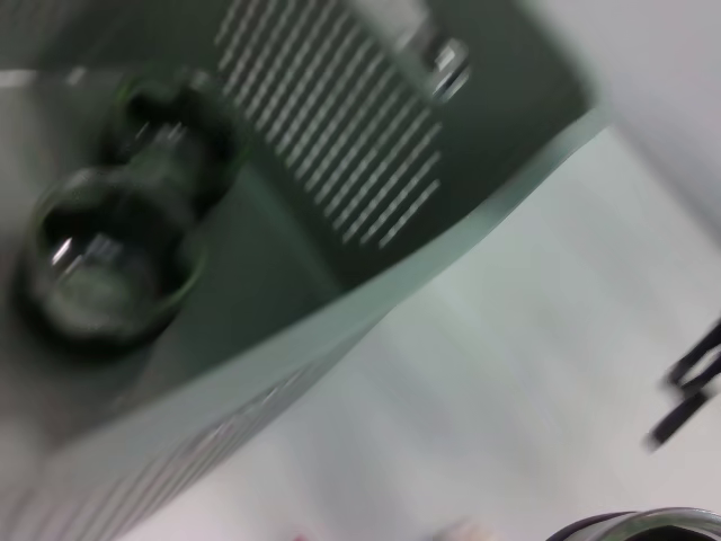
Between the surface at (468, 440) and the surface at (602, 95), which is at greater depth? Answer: The surface at (468, 440)
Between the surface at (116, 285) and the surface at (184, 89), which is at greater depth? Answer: The surface at (184, 89)
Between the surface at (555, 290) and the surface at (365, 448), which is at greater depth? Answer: The surface at (555, 290)
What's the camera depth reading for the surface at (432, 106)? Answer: Around 0.359 m
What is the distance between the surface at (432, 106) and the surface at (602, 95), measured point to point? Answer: Around 0.100 m
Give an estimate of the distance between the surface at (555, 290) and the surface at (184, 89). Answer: Around 0.323 m
